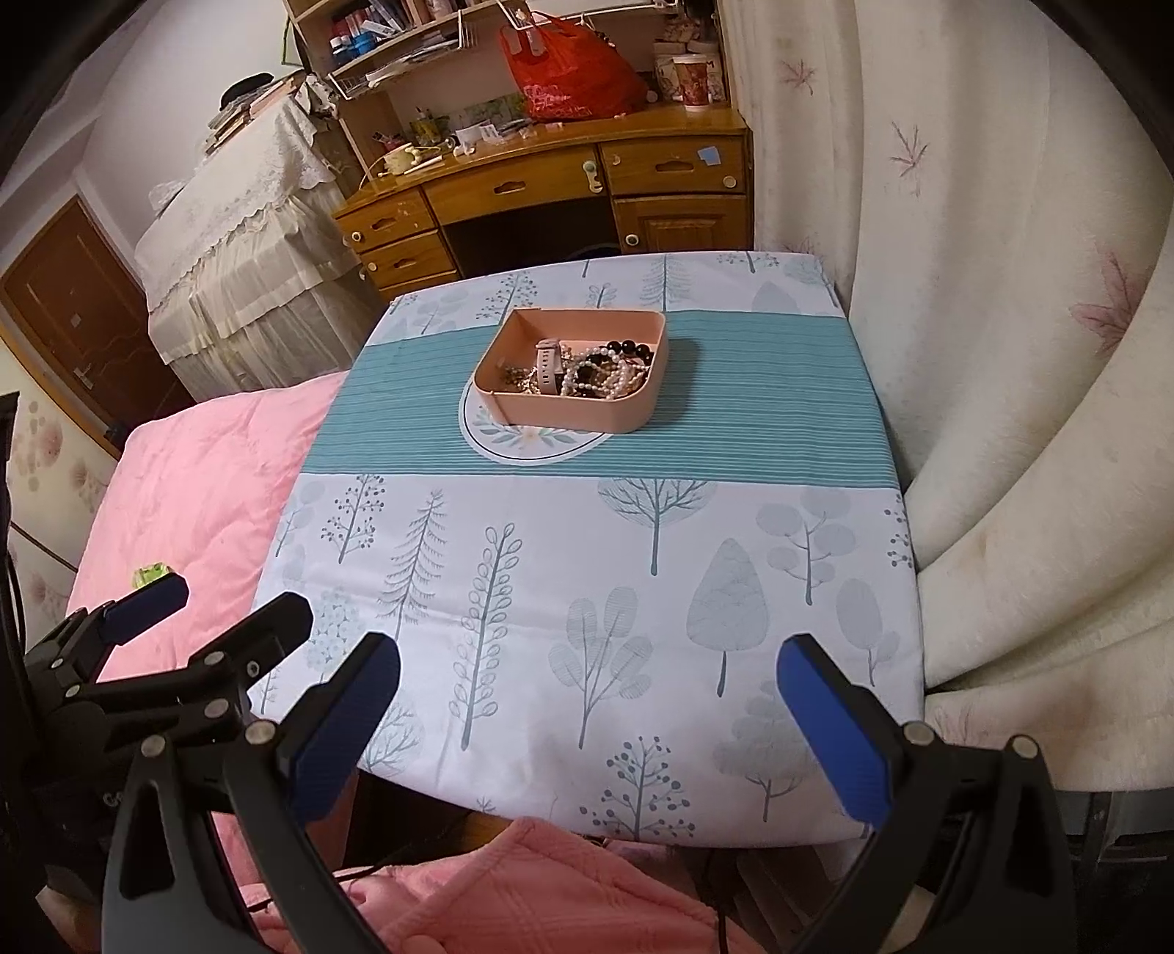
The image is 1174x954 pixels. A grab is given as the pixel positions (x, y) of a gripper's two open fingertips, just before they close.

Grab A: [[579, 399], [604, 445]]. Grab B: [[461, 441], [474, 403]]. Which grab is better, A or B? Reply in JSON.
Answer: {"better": "A", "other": "misses"}

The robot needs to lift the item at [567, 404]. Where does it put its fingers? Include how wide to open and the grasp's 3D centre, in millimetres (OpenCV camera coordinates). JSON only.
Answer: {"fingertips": [[629, 392], [686, 372]], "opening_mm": 59, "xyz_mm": [65, -116, 410]}

